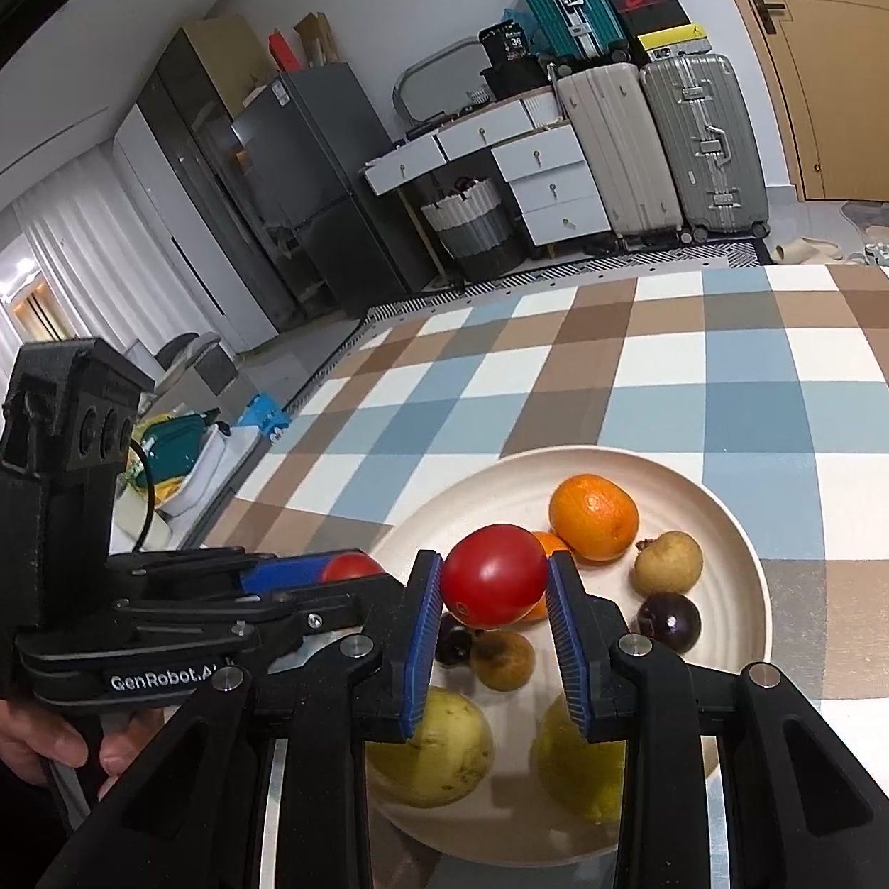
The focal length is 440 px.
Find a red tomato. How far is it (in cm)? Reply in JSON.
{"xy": [494, 573], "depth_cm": 11.0}
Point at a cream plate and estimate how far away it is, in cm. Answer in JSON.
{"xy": [506, 823], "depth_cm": 12.5}
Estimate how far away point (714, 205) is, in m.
1.242
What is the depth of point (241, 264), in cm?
244.4
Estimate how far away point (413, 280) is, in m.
2.095
